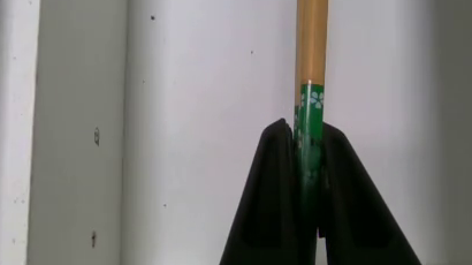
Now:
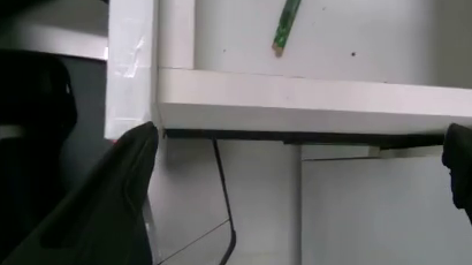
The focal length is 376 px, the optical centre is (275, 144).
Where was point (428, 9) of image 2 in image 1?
[422, 142]
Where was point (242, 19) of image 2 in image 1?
[190, 174]
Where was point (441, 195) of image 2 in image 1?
out of view
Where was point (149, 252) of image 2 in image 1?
out of view
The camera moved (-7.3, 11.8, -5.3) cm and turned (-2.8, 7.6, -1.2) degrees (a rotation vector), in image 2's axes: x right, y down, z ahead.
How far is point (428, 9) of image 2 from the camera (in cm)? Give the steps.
Match in image 1: (422, 142)
Lens distortion: small
Without the rotation = (422, 142) rotated by (2.8, -7.6, 1.2) degrees = (367, 126)
Parallax in y = 126 − 9 = 117 px
Pixels from centre = 126 − 144 = -18 px
Depth = (focal length × move down − pixels from centre × move ahead) ÷ parallax = (376 × 11.8 − (-18) × (-5.3)) ÷ 117 = (4436.8 − 95.4) ÷ 117 = 4341.4 ÷ 117 = 37.1 cm
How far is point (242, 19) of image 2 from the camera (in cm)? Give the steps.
Match in image 1: (190, 174)
Lens distortion: small
Without the rotation = (190, 174) rotated by (2.8, -7.6, 1.2) degrees = (135, 154)
Parallax in y = 154 − 19 = 135 px
Pixels from centre = 154 − 144 = 10 px
Depth = (focal length × move down − pixels from centre × move ahead) ÷ parallax = (376 × 11.8 − 10 × (-5.3)) ÷ 135 = (4436.8 − (-53)) ÷ 135 = 4489.8 ÷ 135 = 33.3 cm
